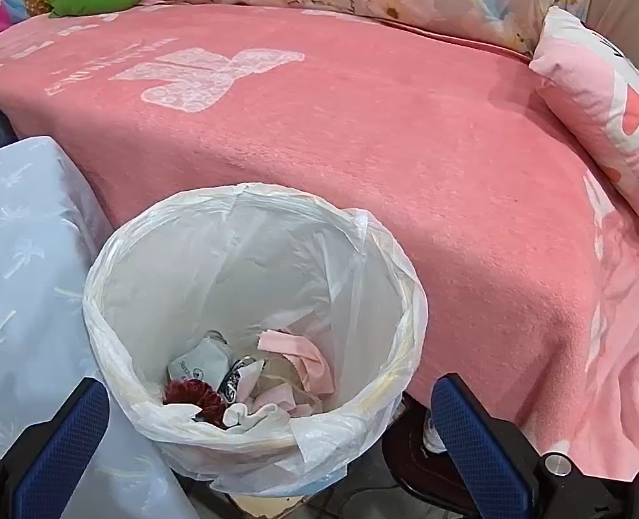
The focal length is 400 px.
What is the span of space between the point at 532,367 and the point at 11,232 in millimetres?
538

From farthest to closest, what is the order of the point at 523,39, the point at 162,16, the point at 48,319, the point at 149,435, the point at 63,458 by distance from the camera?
the point at 162,16 → the point at 523,39 → the point at 48,319 → the point at 149,435 → the point at 63,458

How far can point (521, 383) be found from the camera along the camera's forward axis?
348 millimetres

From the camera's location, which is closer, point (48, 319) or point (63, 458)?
point (63, 458)

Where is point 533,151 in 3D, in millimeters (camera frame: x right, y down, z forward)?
(277, -137, 446)

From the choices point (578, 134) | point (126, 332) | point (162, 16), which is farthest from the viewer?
point (162, 16)

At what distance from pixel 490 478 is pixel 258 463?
171 millimetres

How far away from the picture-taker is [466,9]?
0.716 m

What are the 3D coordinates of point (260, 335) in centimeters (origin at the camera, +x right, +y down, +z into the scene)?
(-7.0, 9.0, 46.6)

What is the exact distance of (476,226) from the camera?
1.100ft

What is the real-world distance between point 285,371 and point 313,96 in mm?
341

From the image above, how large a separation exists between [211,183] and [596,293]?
418 millimetres

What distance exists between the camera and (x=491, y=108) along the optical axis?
0.513m

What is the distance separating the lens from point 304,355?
0.448 metres

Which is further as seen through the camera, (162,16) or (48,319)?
(162,16)

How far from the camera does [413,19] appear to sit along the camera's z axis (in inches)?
31.62

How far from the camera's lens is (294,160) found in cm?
37.4

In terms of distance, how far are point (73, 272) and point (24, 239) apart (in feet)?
0.294

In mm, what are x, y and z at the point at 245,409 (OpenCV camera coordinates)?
(-72, 152, 380)

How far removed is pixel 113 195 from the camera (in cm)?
51.3

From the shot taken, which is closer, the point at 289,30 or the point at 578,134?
the point at 578,134

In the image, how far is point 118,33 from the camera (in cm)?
71.6

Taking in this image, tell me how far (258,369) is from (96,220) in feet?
1.017
